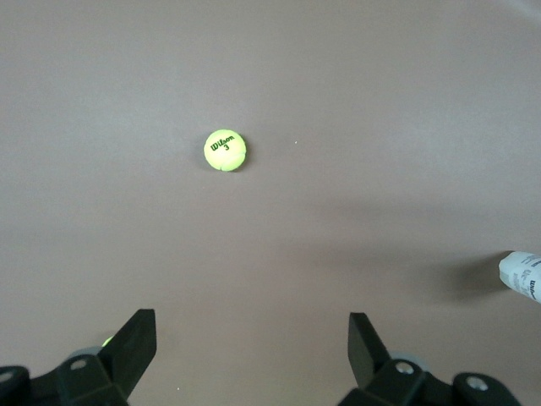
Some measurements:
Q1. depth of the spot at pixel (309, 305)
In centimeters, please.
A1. 61.7 centimeters

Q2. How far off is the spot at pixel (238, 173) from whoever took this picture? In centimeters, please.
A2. 58.3 centimeters

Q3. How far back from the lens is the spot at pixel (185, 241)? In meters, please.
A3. 0.599 meters

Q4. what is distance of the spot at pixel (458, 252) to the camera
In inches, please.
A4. 23.9 inches

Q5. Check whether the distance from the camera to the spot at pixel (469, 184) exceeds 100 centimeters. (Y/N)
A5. N

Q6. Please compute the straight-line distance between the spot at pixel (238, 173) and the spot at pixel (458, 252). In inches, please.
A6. 17.0 inches

